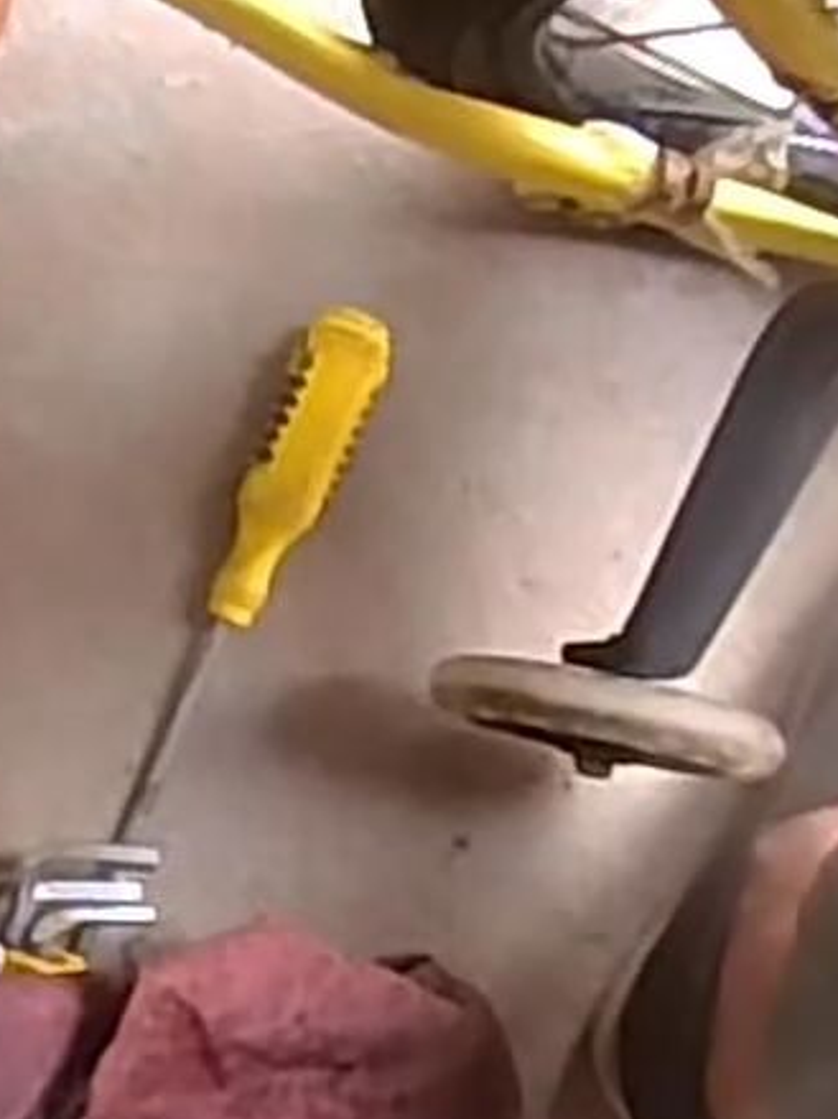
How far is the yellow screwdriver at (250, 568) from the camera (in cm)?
67.5
